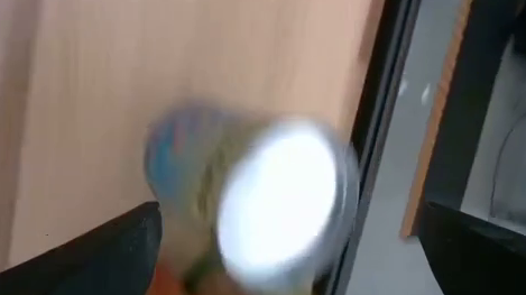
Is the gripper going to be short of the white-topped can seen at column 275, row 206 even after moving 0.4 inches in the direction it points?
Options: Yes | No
Yes
